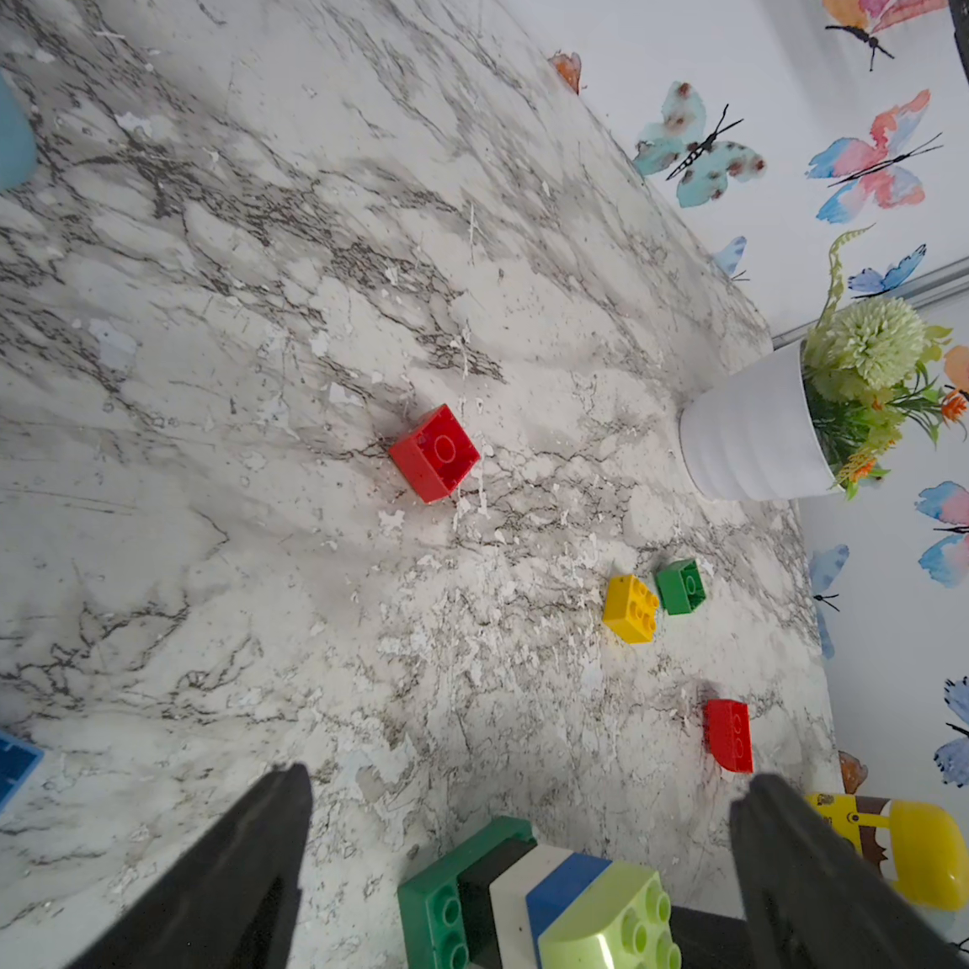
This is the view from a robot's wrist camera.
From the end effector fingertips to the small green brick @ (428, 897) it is 16cm.
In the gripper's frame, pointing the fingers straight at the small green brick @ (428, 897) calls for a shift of 3cm to the left and 15cm down.
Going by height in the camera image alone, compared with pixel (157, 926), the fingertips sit higher.
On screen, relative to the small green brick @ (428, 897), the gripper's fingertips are higher.
